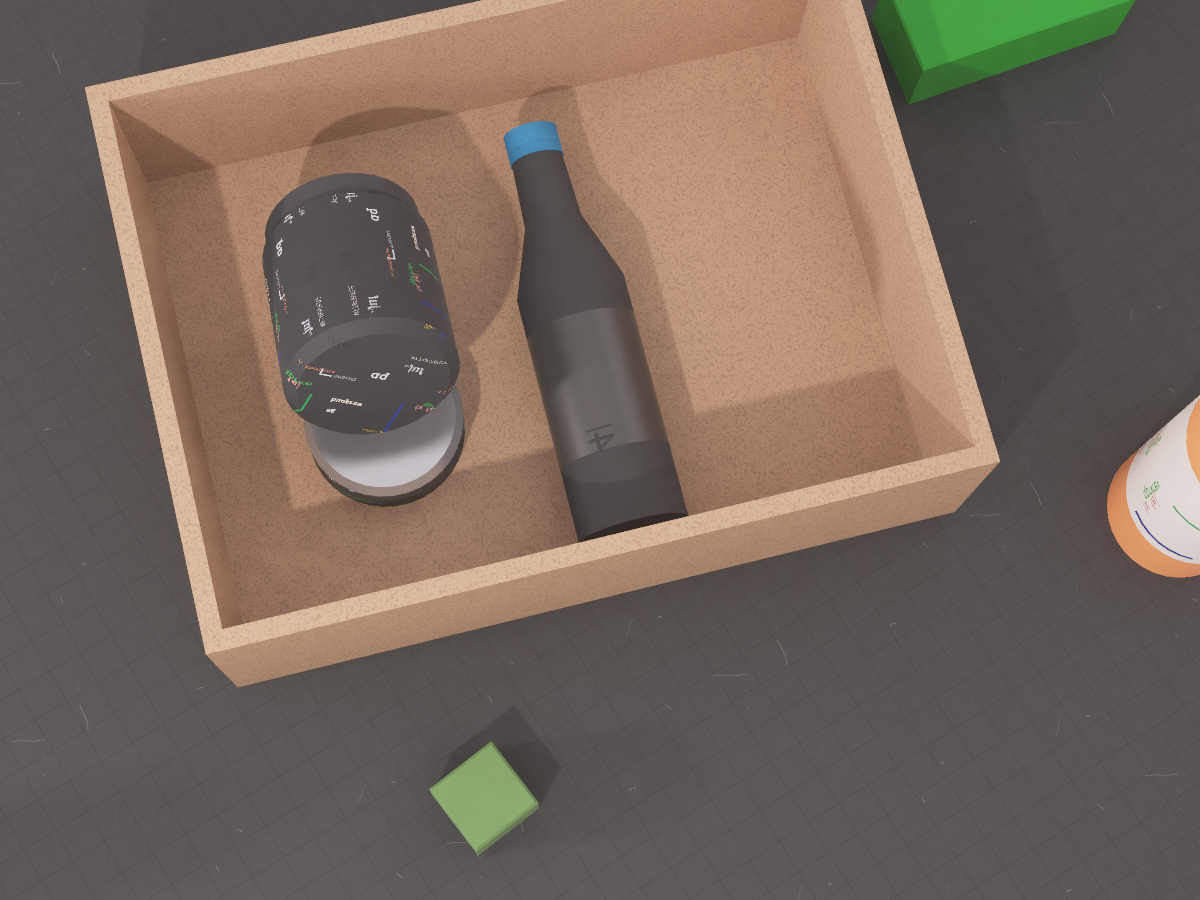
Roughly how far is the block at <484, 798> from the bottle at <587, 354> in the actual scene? 9.3 inches
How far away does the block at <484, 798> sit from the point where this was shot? 44.2 inches
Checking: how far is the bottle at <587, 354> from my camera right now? 45.5 inches
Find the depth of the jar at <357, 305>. 42.5 inches
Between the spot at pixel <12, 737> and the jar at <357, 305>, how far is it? 12.0 inches
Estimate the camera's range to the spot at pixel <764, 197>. 49.0 inches
